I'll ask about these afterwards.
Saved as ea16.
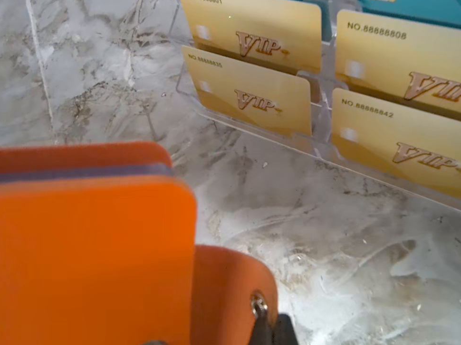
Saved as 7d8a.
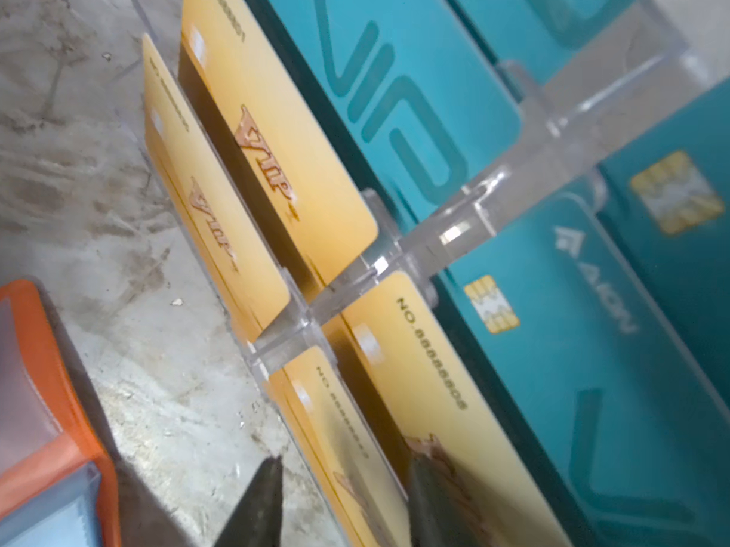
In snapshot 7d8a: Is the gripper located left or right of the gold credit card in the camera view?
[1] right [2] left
1
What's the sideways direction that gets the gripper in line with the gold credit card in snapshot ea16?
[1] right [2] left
1
